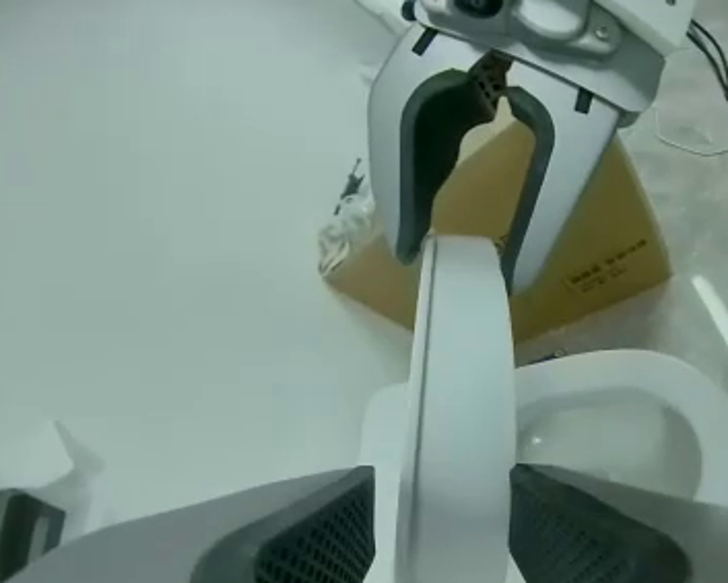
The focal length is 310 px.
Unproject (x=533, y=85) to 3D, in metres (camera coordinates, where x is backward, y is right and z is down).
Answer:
(-0.100, 0.062, -0.084)

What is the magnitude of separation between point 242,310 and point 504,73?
75.0 centimetres

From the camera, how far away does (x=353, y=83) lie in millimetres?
1714

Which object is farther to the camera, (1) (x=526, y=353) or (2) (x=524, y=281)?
(1) (x=526, y=353)

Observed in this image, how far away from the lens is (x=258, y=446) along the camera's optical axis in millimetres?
626

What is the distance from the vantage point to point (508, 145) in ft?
1.67

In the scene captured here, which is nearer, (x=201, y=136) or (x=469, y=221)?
(x=469, y=221)

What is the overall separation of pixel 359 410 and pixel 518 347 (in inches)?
22.99

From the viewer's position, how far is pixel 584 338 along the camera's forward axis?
2.537 ft

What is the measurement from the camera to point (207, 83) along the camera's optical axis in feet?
3.38

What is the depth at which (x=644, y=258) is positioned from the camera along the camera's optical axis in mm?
606

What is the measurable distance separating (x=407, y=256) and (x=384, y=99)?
75 millimetres

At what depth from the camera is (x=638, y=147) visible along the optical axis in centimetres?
89.5

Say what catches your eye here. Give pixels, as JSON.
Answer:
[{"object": "seat", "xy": [669, 425]}]

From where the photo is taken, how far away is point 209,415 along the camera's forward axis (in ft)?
1.98

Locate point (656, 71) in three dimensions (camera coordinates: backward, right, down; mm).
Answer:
(-69, 99, -85)

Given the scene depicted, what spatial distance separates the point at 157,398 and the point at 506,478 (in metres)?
0.68

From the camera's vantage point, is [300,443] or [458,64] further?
[300,443]
